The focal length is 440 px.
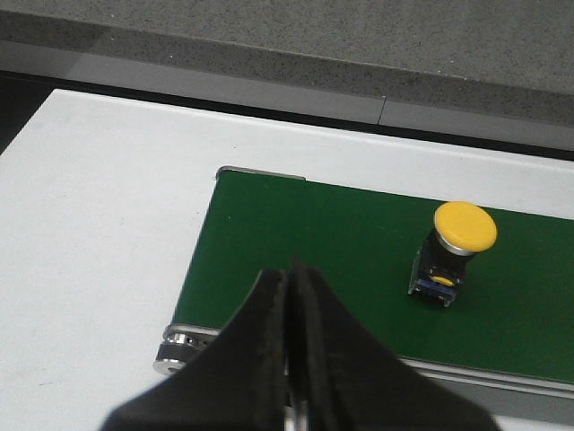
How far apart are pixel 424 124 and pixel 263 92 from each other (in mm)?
205

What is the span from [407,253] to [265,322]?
28.2 cm

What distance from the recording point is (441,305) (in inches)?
12.64

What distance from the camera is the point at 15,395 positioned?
318 mm

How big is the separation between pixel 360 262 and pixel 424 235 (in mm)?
64

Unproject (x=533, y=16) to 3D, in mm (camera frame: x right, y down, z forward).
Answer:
(339, -247, 612)

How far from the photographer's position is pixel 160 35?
0.493 m

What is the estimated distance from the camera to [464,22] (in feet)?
1.898

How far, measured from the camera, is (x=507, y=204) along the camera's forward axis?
1.627ft

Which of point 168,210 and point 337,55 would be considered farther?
point 337,55

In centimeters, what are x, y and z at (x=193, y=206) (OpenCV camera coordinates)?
(-9.7, 1.2, 45.0)

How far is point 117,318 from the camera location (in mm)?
363

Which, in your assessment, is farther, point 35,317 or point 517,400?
point 35,317

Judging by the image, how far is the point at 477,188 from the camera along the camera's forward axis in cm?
50.9

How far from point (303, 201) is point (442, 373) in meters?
0.167

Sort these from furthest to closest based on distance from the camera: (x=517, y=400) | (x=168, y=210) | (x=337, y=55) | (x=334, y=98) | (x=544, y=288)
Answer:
(x=334, y=98), (x=337, y=55), (x=168, y=210), (x=544, y=288), (x=517, y=400)

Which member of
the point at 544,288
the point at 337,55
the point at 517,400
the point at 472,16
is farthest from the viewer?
the point at 472,16

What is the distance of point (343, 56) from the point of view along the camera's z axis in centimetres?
49.4

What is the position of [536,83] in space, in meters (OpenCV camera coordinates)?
(0.275, -0.124, 0.489)

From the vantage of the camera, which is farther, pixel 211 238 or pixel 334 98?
pixel 334 98

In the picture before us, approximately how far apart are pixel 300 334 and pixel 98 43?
51.2 cm

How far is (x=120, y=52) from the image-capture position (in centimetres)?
51.8

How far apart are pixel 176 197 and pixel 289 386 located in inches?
14.73
